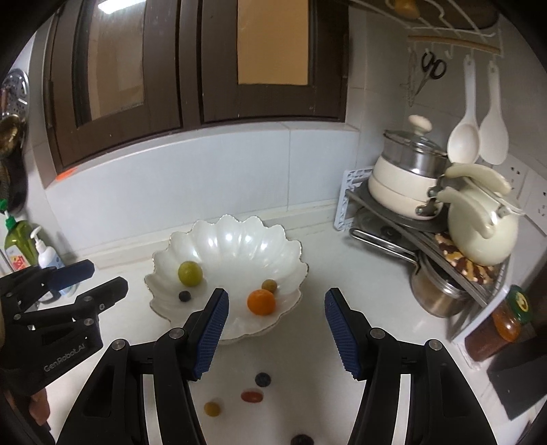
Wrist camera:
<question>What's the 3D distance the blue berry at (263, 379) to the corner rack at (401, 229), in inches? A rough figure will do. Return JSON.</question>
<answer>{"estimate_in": 13}</answer>
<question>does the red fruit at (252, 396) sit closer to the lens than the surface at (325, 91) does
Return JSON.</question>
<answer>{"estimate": true}</answer>
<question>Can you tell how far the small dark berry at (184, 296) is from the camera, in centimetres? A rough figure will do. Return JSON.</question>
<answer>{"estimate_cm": 34}</answer>
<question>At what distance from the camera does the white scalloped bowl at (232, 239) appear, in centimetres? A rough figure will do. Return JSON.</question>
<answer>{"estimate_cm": 45}</answer>
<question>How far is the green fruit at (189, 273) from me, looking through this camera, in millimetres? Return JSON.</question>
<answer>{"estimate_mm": 358}</answer>
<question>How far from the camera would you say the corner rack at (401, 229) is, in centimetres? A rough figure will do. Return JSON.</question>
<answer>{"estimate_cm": 33}</answer>
